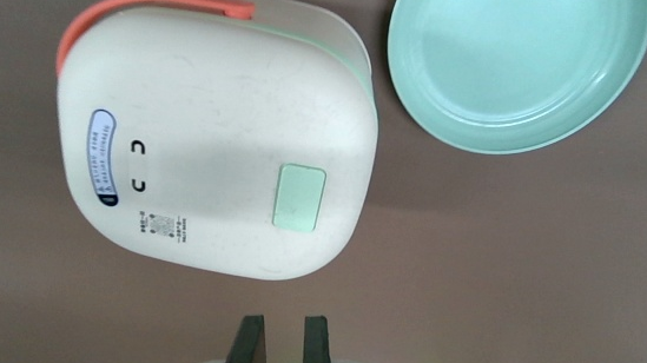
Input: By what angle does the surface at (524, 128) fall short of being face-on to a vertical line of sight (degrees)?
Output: 28 deg.
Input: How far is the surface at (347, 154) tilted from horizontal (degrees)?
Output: 23 deg.
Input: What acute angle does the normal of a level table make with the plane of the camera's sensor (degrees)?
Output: 60 deg.
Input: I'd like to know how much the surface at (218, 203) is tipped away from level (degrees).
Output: 1 deg.
